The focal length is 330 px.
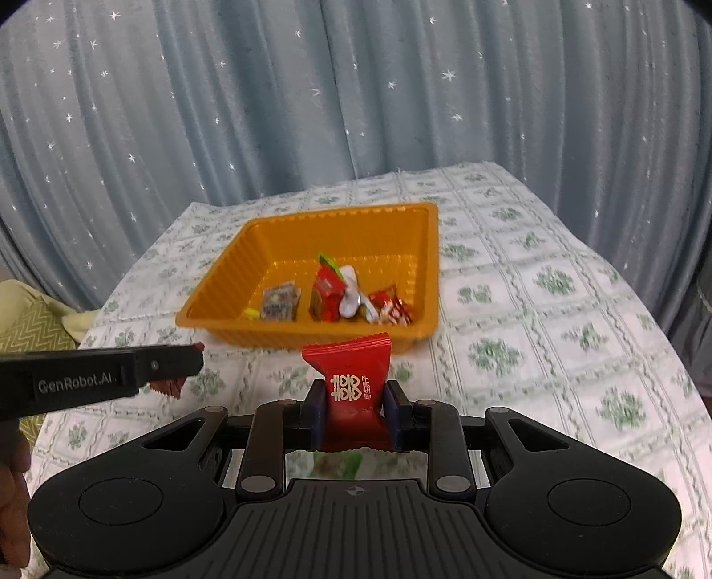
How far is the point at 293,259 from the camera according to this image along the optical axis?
1.555ft

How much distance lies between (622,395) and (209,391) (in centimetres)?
41.1

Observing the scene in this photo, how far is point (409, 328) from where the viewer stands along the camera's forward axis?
0.260 m

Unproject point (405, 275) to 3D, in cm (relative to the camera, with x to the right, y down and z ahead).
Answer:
(6.1, -3.9, 40.0)

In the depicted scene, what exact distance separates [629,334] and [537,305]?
113mm

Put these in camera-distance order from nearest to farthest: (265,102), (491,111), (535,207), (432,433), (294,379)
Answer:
(432,433) < (294,379) < (535,207) < (491,111) < (265,102)

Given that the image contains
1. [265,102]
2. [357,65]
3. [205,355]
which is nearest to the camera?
[205,355]

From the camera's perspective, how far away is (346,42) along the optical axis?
526mm

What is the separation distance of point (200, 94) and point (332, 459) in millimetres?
803

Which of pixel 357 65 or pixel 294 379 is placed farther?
pixel 357 65

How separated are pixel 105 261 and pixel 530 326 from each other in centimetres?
123.2

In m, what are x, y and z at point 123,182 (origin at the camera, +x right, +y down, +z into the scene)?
(-0.652, -0.355, 0.725)

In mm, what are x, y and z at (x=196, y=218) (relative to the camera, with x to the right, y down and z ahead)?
(-380, -215, 717)

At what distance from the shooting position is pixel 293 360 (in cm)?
34.1

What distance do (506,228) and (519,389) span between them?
27.3 cm

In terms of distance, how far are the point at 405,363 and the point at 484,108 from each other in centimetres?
62.7

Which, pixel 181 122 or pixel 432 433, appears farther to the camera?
pixel 181 122

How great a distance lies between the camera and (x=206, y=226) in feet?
2.231

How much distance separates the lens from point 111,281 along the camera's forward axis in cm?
96.3

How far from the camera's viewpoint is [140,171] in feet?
2.345

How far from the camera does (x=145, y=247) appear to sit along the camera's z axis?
85.8cm

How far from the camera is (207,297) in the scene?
1.201 ft

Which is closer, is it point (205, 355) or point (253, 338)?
point (253, 338)
